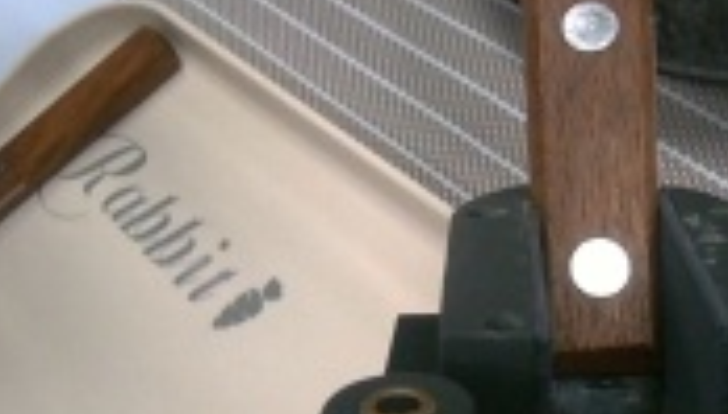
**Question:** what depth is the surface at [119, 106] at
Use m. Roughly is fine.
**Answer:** 0.29

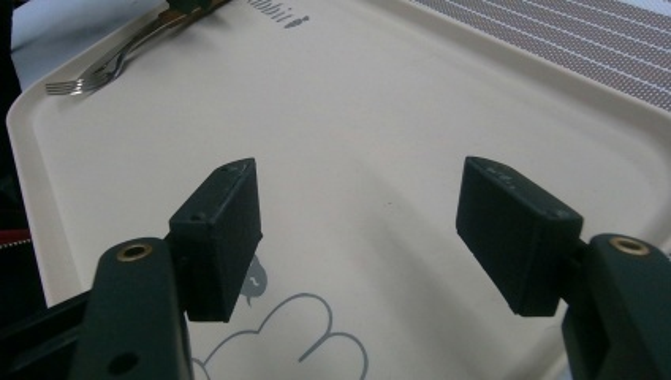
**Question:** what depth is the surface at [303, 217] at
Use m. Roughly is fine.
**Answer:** 0.17

